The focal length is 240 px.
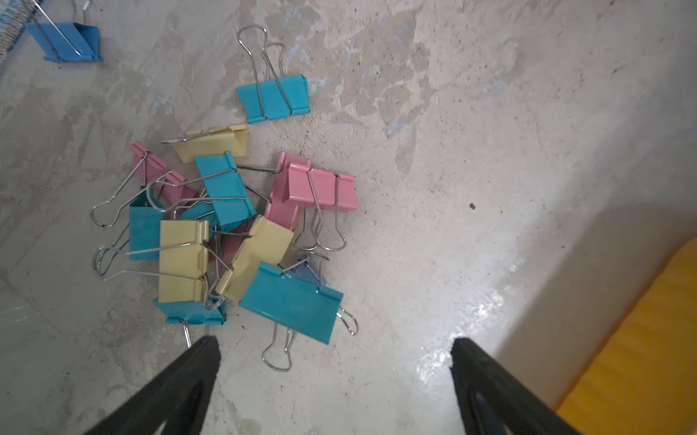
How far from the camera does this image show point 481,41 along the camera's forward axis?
178 mm

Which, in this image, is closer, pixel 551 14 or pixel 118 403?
pixel 551 14

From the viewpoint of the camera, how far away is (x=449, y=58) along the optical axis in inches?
7.10

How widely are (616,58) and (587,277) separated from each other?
0.144m

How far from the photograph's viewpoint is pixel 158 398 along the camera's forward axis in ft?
0.212

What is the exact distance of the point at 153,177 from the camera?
0.185 meters

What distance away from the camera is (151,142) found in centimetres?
20.4

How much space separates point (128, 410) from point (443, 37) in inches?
9.62

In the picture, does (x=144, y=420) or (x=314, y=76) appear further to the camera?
(x=314, y=76)

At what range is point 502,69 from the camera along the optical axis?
0.177m

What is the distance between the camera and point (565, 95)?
17.2cm

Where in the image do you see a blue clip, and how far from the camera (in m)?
[64, 41], 0.196 m

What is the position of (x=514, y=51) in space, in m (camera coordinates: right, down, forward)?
(0.129, -0.108, 0.176)

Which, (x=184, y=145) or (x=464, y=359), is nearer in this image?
(x=464, y=359)

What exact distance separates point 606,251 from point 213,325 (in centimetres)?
29.4

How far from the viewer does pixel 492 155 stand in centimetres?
17.7

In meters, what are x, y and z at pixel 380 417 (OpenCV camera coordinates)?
(0.033, 0.147, 0.184)

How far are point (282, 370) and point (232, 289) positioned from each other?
0.087 metres
